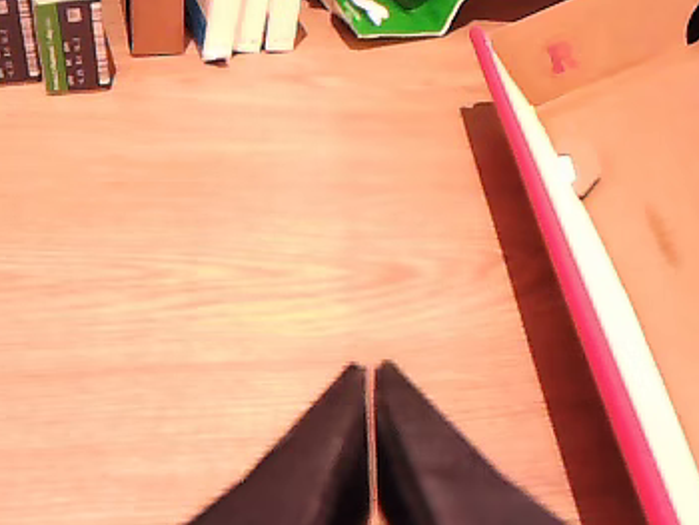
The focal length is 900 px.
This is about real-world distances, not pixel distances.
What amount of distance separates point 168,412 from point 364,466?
0.628ft

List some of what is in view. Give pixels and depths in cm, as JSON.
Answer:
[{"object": "desk", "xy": [84, 284], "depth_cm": 34.1}]

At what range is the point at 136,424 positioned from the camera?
0.290 metres

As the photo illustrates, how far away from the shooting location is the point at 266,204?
389 millimetres

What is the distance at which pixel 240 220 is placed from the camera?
380 mm

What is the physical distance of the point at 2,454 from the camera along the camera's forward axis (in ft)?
0.912

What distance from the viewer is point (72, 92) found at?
0.460 meters

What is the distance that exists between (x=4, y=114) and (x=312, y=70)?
0.162 meters

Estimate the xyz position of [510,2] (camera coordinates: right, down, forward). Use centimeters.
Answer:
(10.6, -17.1, 58.4)

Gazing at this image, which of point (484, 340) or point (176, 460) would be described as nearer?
point (176, 460)

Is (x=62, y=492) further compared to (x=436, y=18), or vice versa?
(x=436, y=18)

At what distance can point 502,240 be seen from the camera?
37.7cm

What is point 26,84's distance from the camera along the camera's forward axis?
0.463m

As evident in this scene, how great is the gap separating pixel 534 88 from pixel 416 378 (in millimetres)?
159

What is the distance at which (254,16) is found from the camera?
0.496m

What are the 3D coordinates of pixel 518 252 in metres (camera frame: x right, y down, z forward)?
(0.069, -0.004, 0.371)

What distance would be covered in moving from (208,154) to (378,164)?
0.080 metres

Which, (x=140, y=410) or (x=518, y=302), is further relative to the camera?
(x=518, y=302)
